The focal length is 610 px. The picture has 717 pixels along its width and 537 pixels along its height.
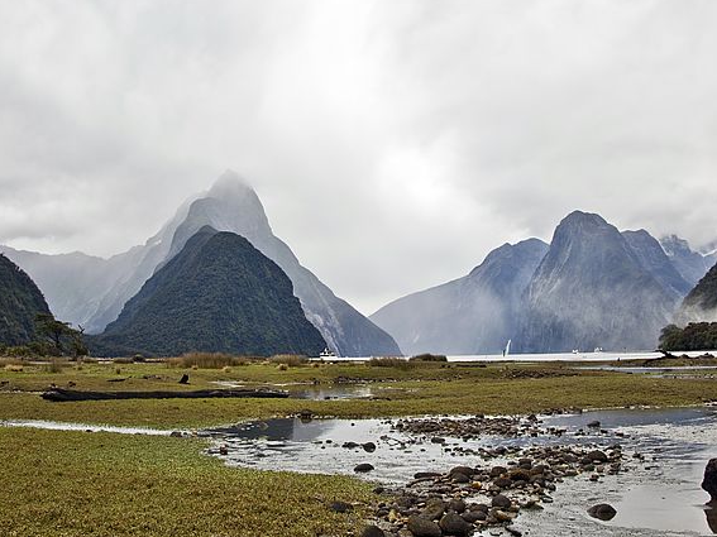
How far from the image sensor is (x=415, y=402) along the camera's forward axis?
177ft

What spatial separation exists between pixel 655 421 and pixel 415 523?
3055 cm

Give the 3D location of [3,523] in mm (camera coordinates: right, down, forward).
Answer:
(-8942, 6473, 15462)

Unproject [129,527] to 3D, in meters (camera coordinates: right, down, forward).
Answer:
(-5.79, 6.61, 15.50)

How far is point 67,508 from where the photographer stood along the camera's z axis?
1717 centimetres

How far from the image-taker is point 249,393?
194 feet

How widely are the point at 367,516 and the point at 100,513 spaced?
7413 millimetres

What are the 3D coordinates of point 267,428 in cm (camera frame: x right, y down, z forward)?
(-593, 1060, 3983)

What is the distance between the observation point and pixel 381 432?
3770cm

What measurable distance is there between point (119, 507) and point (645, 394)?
164 feet

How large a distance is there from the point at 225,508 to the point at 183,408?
30588 mm

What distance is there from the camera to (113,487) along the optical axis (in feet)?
66.1

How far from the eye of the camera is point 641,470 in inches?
966

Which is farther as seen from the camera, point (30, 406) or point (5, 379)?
point (5, 379)

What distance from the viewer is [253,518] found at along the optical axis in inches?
652

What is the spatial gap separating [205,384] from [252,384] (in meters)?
6.21

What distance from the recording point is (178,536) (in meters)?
14.9

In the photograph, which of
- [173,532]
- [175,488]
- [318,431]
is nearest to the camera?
[173,532]

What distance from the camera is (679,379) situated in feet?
230

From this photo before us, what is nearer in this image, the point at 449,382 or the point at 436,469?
the point at 436,469

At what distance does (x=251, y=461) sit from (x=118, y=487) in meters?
7.79

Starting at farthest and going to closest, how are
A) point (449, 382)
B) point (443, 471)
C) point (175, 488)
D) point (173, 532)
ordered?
point (449, 382), point (443, 471), point (175, 488), point (173, 532)
